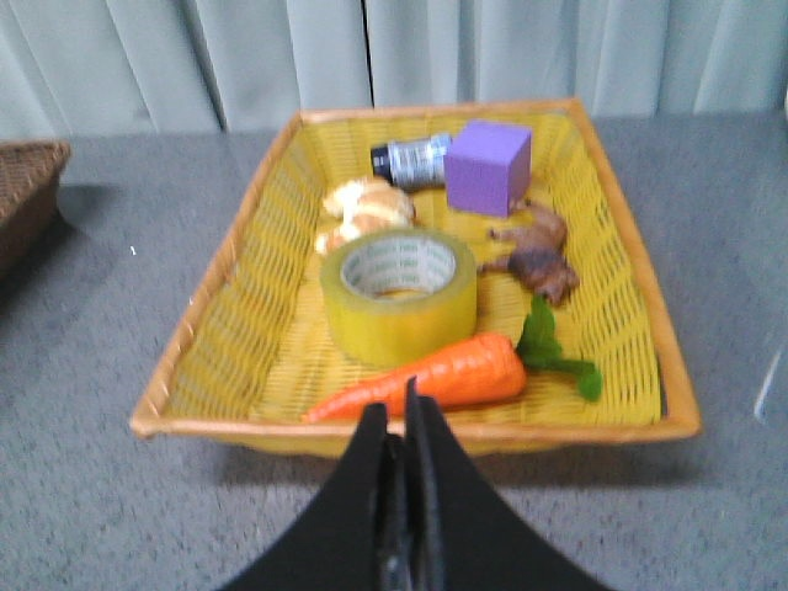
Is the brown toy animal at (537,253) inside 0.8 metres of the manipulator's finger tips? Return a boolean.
true
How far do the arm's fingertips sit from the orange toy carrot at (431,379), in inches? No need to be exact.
Roughly 10 inches.
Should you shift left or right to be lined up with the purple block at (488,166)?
Right, I think.
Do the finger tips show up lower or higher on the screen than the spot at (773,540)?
In the frame, the finger tips appear higher than the spot at (773,540).
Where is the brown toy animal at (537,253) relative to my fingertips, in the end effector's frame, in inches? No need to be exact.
In the end effector's own frame, reaching the brown toy animal at (537,253) takes a move of 4 inches right, 3 inches down and 13 inches forward.
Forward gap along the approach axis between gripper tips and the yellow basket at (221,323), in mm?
267 millimetres in the pointing direction.
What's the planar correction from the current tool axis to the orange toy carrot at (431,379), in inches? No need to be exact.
It's 1 inch right and 4 inches down in the gripper's frame.
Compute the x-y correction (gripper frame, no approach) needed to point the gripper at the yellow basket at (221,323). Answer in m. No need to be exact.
Aligning the claw with the yellow basket at (221,323) in the gripper's frame takes 0.12 metres left and 0.10 metres down.
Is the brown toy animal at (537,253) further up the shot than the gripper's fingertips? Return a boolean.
True.
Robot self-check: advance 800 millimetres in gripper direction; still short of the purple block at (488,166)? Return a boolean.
false
